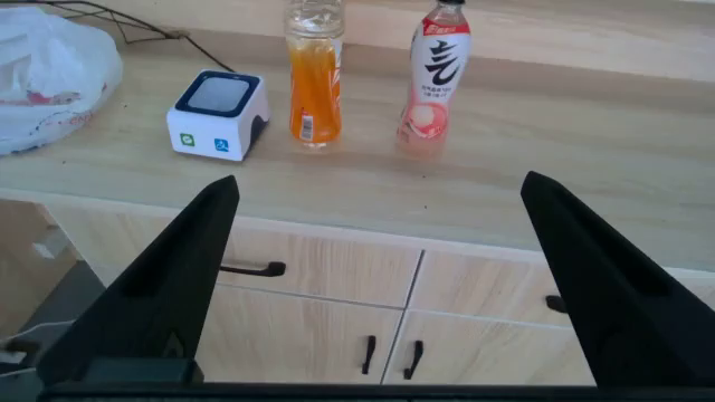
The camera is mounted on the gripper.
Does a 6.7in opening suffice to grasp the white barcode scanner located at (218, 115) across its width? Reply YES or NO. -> YES
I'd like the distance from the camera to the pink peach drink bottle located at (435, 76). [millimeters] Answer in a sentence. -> From the lens, the pink peach drink bottle located at (435, 76) is about 413mm away.
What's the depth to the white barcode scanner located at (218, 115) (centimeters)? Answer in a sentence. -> The estimated depth of the white barcode scanner located at (218, 115) from the camera is 44.3cm.
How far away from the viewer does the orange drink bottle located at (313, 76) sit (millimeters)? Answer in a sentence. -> From the viewpoint of this photo, the orange drink bottle located at (313, 76) is 422mm away.
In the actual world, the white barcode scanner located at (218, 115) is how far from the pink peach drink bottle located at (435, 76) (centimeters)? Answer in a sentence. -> The distance from the white barcode scanner located at (218, 115) to the pink peach drink bottle located at (435, 76) is 26.0cm.
